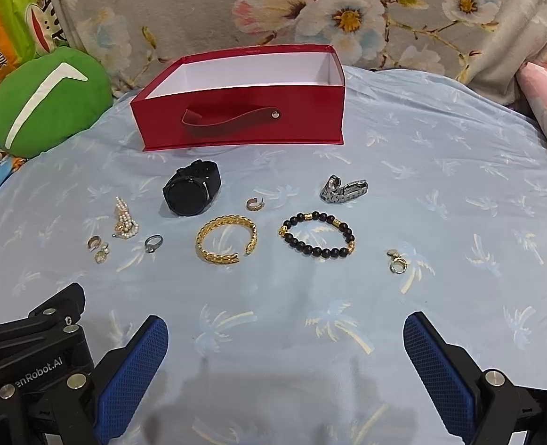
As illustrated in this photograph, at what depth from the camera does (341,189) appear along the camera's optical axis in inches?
12.55

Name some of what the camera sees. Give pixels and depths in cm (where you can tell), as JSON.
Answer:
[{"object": "metal clasp", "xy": [342, 190], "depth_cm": 32.0}, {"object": "dark bead bracelet", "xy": [318, 235]}, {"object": "silver ring", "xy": [153, 243]}, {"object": "black watch", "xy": [191, 193], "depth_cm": 29.8}, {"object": "open red box", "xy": [240, 113], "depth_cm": 39.5}, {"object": "gold bangle", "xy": [226, 241]}]

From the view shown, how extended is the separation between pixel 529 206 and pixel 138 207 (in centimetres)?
52.8

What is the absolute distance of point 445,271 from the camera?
23.4 cm

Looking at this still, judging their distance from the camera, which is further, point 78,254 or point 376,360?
point 78,254

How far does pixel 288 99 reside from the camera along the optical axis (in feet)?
1.221

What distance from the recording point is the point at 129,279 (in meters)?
0.251

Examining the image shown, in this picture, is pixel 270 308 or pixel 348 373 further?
pixel 270 308

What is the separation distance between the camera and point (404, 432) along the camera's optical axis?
0.139 m

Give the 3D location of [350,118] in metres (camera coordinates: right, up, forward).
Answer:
(0.135, 0.185, 0.483)

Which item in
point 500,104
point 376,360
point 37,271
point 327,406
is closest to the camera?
point 327,406

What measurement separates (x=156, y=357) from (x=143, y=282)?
16.8 cm

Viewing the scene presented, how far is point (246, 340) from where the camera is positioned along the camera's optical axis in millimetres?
203

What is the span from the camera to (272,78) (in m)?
0.576

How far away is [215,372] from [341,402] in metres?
0.089

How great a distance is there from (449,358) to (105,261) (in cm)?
30.5

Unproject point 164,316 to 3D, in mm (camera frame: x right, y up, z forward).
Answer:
(-91, -76, 221)

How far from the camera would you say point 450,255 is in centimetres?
24.7
